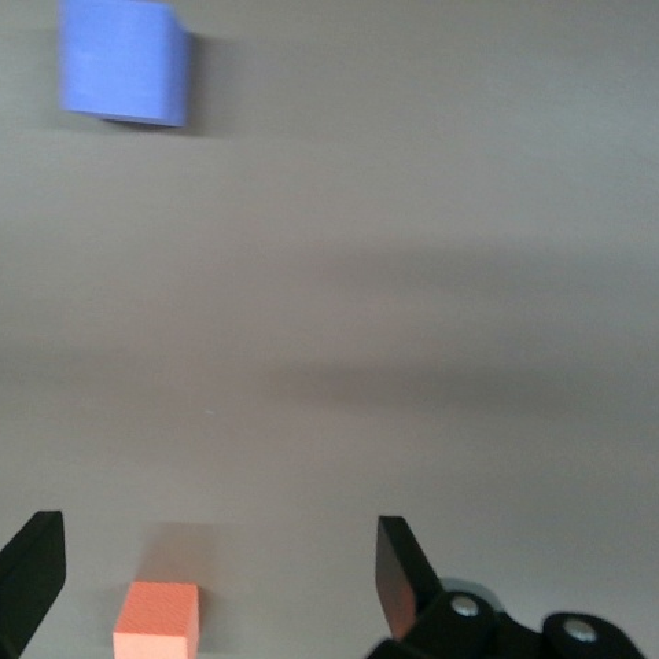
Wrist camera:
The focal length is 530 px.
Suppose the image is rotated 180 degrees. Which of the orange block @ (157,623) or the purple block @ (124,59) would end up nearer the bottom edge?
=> The purple block
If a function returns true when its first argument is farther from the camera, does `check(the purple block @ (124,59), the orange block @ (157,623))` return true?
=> No
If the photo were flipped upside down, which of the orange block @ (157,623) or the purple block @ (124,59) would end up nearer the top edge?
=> The orange block
